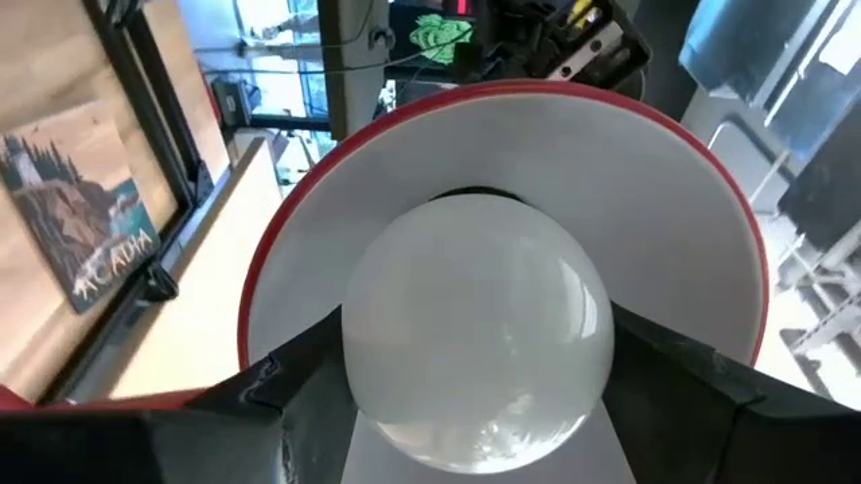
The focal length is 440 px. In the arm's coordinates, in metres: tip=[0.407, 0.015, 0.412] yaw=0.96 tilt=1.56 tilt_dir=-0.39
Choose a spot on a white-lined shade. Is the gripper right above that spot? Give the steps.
White-lined shade: at (698, 222)
Going straight down, the gripper lands at: (480, 317)
Error right in the image ≈ 0.026 m
Error up in the image ≈ -0.006 m (measured parallel to the ground, though from here the point appears above the landing spot)
Image right, in the arm's axes = (cos(yaw), sin(yaw)) = (cos(0.96), sin(0.96)) = (0.574, 0.819)
Image up, in the arm's axes = (-sin(yaw), cos(yaw)) = (-0.819, 0.574)
Move = error right · image right + error up · image up = 0.026 · (0.574, 0.819) + (-0.006) · (-0.819, 0.574) = (0.020, 0.018) m
Goal = tip + move = (0.407, 0.015) + (0.020, 0.018) = (0.427, 0.033) m
Distance to move = √(0.020² + 0.018²) = 0.027 m
Lined up (within 0.02 m)? 0.027 ≥ 0.02, so no
